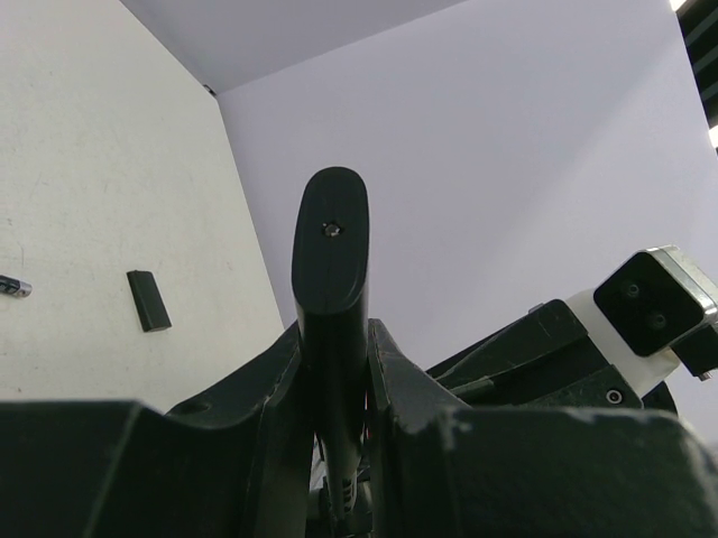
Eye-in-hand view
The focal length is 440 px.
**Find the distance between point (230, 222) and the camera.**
Its depth is about 0.77 metres.

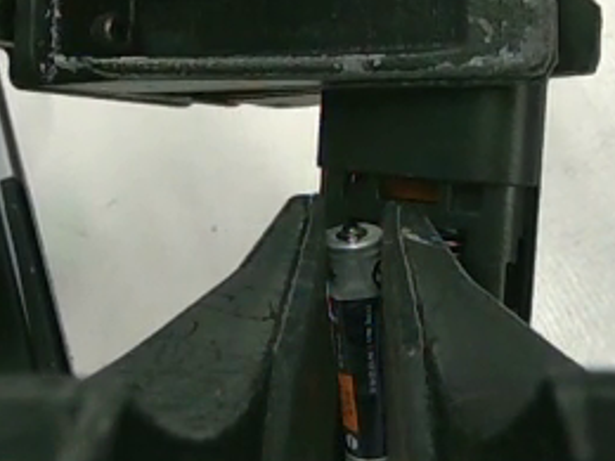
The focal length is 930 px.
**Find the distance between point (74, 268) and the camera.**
Its depth is about 0.44 metres.

